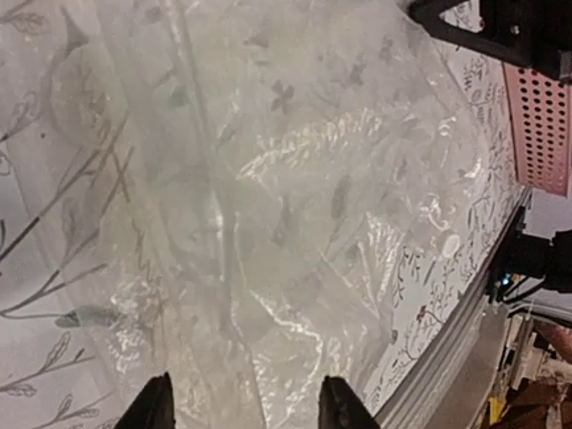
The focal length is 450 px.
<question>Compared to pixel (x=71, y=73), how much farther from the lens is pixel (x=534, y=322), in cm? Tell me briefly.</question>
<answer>Close to 121.8 centimeters.</answer>
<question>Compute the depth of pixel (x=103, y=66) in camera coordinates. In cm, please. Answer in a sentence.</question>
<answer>I'd estimate 11.2 centimeters.</answer>
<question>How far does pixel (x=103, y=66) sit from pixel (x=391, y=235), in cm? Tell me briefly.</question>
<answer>~21.1 centimeters</answer>
